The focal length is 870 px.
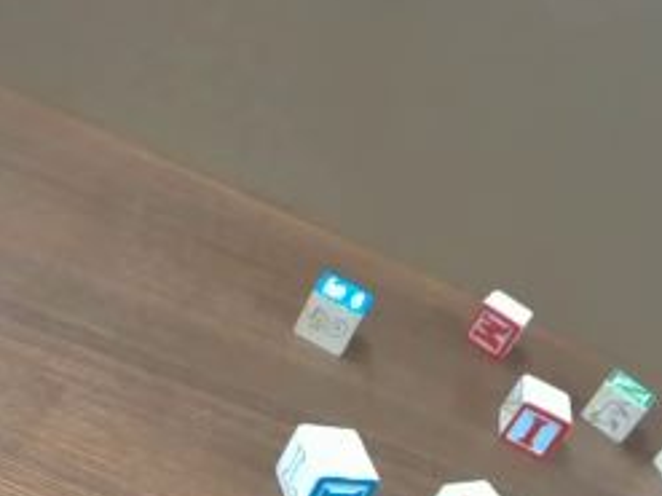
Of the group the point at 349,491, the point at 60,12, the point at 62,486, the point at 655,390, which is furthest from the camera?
the point at 655,390

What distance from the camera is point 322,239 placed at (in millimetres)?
615

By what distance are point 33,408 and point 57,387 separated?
0.019 meters

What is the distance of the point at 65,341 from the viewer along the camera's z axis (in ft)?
1.309

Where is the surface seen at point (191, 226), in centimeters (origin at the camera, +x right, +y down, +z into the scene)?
(-8.9, -1.3, 55.2)

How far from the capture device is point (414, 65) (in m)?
0.582

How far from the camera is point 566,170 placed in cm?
60.2

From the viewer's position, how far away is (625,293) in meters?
0.638

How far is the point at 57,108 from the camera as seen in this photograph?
61.5cm

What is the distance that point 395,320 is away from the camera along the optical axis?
55.8 cm

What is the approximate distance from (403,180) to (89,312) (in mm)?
266

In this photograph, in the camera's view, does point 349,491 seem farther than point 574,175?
No

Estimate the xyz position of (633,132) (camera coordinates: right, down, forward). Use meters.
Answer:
(0.200, -0.076, 0.588)

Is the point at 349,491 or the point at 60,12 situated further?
the point at 60,12

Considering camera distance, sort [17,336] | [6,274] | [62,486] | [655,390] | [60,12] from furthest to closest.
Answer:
[655,390], [60,12], [6,274], [17,336], [62,486]

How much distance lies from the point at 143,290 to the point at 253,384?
83 millimetres

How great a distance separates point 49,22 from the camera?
591 mm

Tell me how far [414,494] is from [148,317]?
16.0 centimetres

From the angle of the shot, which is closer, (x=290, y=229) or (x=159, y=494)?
(x=159, y=494)

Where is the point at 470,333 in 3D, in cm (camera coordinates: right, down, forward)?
(9.2, 5.7, 57.8)

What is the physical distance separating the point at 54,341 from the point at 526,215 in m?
0.352

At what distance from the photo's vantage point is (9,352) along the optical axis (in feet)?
1.234

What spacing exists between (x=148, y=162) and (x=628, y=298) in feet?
1.174
